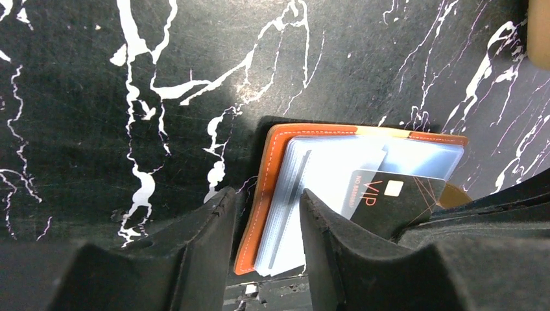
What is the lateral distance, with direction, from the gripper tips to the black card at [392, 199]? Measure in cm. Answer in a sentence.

The left/right displacement of the black card at [392, 199] relative to the tool tip is 7.8 centimeters to the right.

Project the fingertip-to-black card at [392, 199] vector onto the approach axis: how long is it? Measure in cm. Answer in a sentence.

Along the tool axis, the black card at [392, 199] sits beyond the tool tip by 0.9 centimeters.

